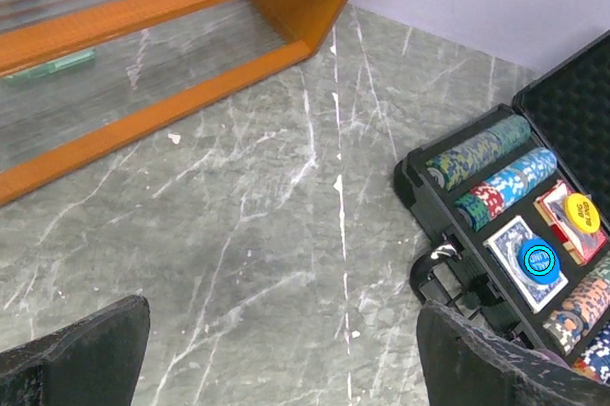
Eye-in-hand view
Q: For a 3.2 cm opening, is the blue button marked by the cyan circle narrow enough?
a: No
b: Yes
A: a
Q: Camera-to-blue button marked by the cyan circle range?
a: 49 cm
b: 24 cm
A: a
